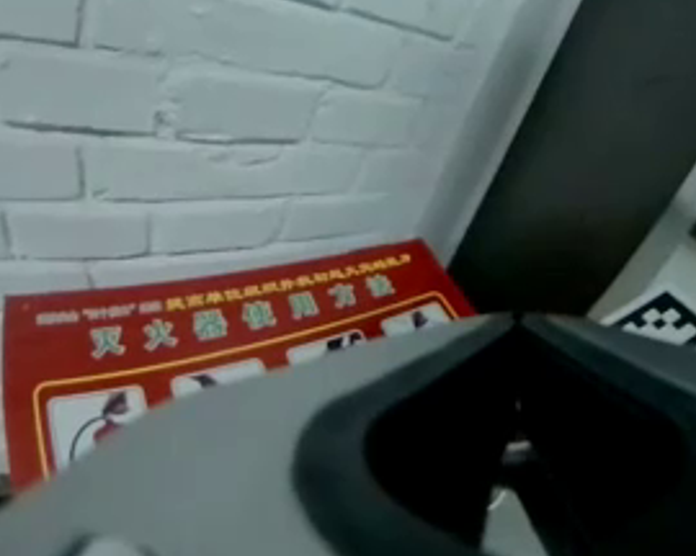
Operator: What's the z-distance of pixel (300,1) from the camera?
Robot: 238 millimetres.
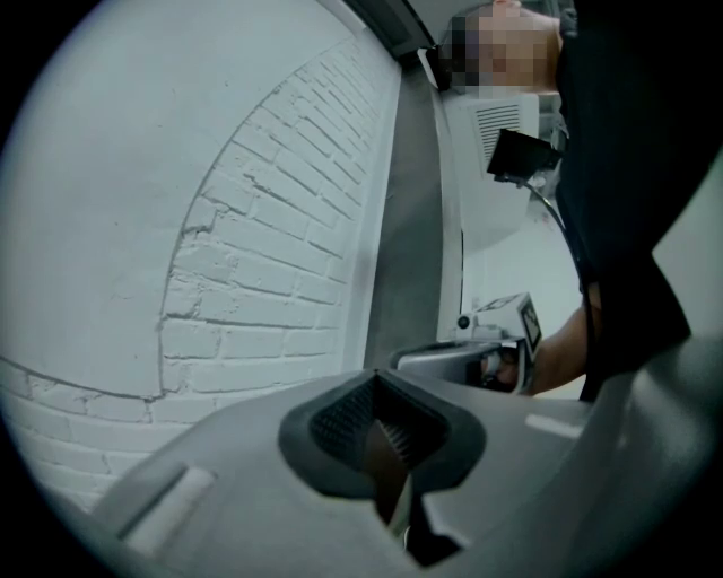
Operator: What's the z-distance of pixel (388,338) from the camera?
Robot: 448 millimetres.
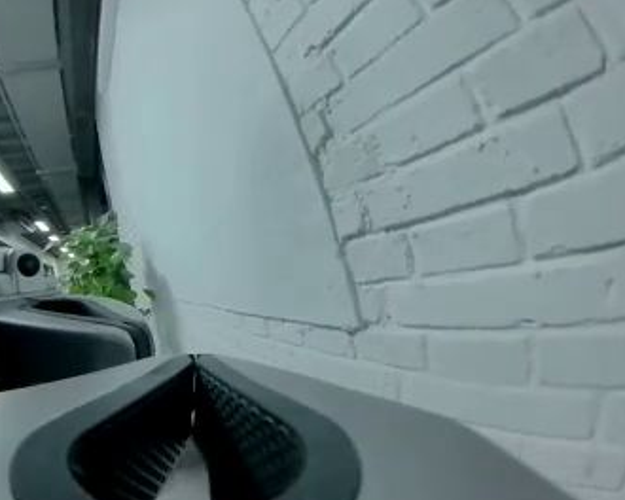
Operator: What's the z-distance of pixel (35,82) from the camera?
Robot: 1301 millimetres.
